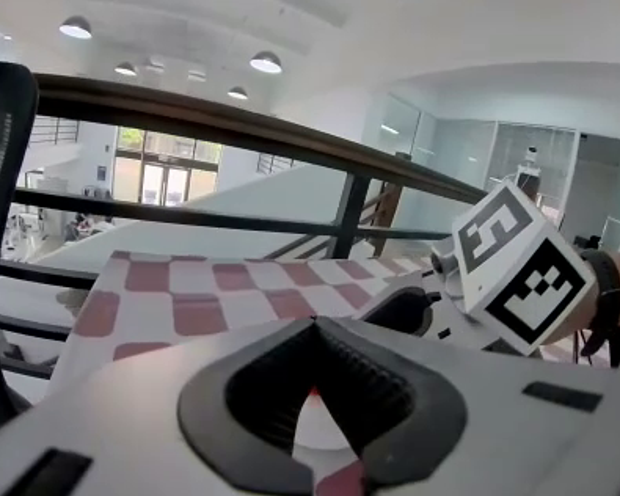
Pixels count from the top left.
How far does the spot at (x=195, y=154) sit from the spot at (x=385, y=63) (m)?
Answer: 6.71
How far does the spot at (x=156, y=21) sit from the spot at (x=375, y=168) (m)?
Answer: 6.79
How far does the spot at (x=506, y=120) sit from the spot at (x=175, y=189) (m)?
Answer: 9.11
